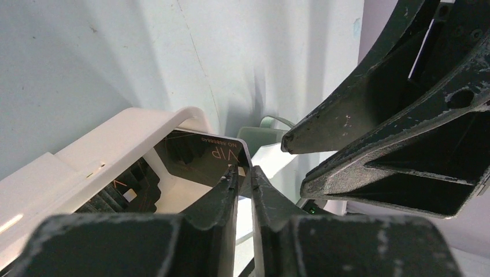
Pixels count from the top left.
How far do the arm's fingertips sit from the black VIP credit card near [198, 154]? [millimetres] roughly 33 millimetres
